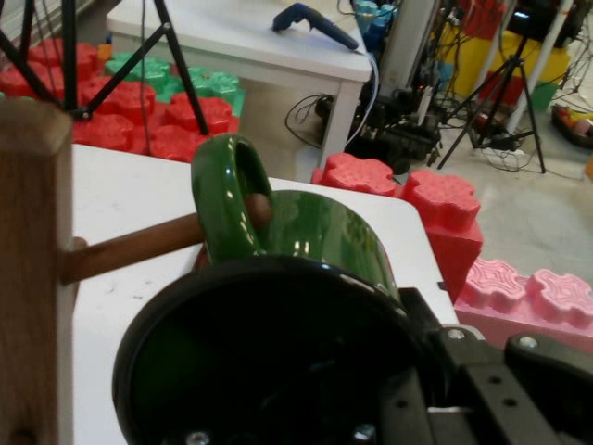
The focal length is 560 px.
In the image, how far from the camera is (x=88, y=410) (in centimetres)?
43.9

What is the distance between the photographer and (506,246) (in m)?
1.94

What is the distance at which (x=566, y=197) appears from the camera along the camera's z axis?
2.34 meters

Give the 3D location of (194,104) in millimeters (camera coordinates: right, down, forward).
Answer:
(-175, -200, 956)

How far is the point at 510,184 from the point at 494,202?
0.21m

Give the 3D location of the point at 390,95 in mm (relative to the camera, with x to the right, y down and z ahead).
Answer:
(362, -493, 2180)

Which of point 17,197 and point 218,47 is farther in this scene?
point 218,47

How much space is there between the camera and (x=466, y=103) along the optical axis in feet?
8.25

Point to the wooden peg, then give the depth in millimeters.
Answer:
(140, 246), 162 millimeters

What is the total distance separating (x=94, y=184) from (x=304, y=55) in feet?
2.34

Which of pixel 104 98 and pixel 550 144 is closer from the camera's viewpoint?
pixel 104 98

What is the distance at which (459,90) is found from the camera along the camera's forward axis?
10.529 feet

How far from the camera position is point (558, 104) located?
3.27 m

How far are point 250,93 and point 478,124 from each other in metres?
1.07

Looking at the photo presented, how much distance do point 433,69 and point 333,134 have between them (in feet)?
3.36

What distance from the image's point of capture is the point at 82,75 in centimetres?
111.3

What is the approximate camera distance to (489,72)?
3097mm

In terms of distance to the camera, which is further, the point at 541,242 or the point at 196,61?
the point at 541,242
